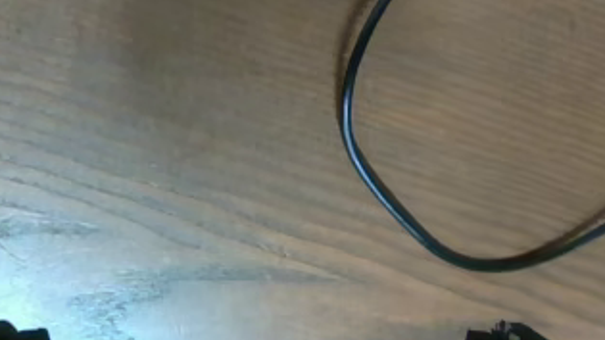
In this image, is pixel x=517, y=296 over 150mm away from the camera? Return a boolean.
true
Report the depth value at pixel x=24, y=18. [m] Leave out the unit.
0.235
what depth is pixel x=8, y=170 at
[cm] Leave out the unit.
24.0
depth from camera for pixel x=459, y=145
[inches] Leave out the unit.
11.7
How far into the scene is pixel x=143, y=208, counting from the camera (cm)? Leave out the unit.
25.7
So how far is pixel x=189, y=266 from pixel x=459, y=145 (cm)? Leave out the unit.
13.6
